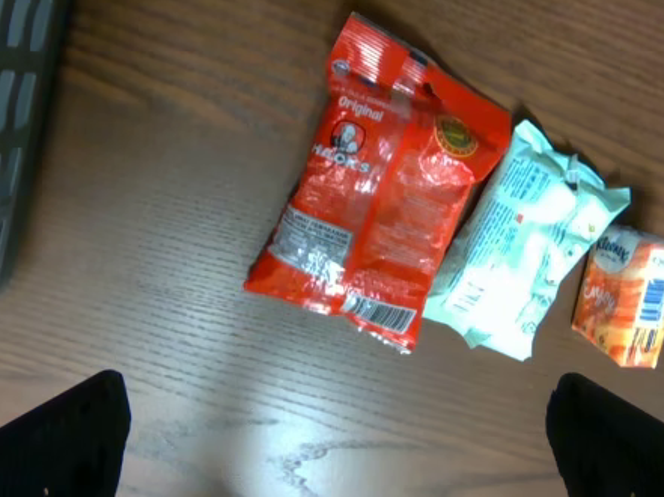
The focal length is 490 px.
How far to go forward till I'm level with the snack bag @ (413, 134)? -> 18.2 cm.
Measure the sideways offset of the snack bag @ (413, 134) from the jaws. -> Right by 4.2 cm.
